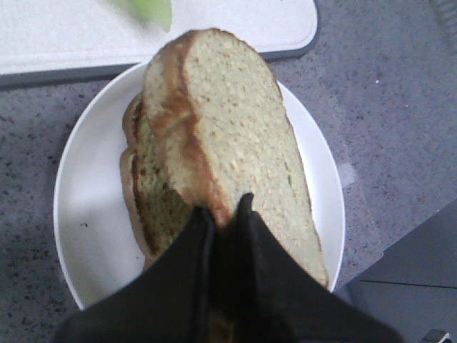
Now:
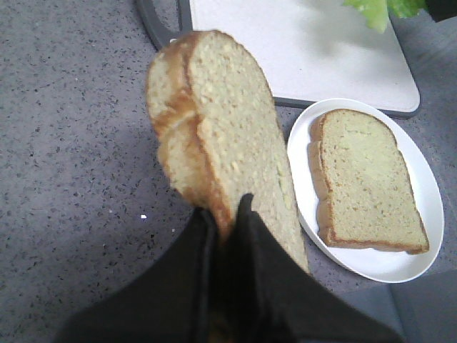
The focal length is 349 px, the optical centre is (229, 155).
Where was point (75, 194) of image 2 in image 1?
out of view
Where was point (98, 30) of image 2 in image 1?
out of view
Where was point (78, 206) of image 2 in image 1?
out of view
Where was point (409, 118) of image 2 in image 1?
[302, 56]
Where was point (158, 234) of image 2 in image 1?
out of view
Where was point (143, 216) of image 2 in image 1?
out of view
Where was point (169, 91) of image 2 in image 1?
moved
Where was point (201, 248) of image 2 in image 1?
on the gripper
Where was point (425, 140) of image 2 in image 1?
[324, 87]
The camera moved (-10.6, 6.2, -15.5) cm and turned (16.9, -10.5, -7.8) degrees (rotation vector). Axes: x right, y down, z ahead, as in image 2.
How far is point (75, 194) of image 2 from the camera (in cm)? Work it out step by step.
Match in image 1: out of view, so can't triangulate
Depth ≈ 24.6 cm
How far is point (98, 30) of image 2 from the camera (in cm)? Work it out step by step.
Match in image 1: out of view, so can't triangulate
Depth ≈ 31.1 cm
